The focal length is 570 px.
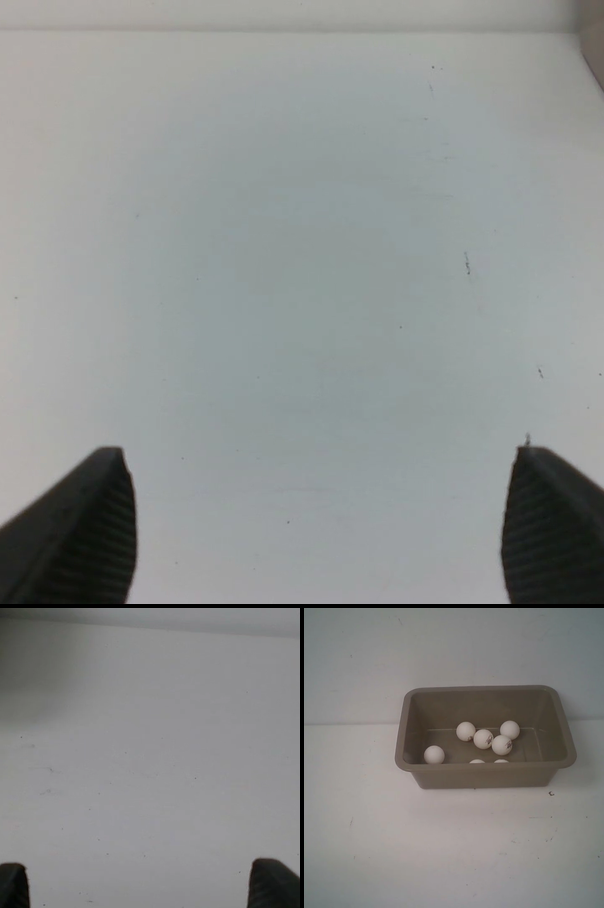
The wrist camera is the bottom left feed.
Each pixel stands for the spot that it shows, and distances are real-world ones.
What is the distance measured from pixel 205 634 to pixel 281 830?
0.920 ft

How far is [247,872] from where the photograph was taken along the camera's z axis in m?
0.329

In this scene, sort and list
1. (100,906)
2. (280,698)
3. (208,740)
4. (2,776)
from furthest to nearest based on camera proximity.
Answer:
(280,698)
(208,740)
(2,776)
(100,906)

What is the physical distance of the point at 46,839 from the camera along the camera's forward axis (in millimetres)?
334

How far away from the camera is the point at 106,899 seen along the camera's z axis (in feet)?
0.996

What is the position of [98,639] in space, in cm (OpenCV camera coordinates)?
(-5.0, -11.5, 55.2)

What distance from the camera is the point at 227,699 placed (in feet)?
1.580

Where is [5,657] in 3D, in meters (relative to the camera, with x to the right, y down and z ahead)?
(-0.130, -0.091, 0.507)

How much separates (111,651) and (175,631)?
0.279 feet

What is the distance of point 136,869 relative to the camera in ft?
1.058

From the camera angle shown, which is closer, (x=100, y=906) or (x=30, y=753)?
(x=100, y=906)

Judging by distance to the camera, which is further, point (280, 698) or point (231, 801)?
point (280, 698)

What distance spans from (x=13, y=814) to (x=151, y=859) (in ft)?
0.293

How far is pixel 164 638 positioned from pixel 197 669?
0.220ft

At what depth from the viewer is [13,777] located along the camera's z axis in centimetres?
37.6

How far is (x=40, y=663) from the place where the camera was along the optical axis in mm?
504

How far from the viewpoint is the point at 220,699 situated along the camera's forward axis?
0.481 meters

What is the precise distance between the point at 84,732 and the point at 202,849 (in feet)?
0.449

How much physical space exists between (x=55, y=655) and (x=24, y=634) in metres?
0.052

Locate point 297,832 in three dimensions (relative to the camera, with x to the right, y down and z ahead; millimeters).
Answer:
(91, 46, 360)

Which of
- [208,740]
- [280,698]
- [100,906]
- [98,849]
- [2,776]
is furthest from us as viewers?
[280,698]

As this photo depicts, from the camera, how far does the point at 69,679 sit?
1.593ft

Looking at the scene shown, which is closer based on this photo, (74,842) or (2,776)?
(74,842)
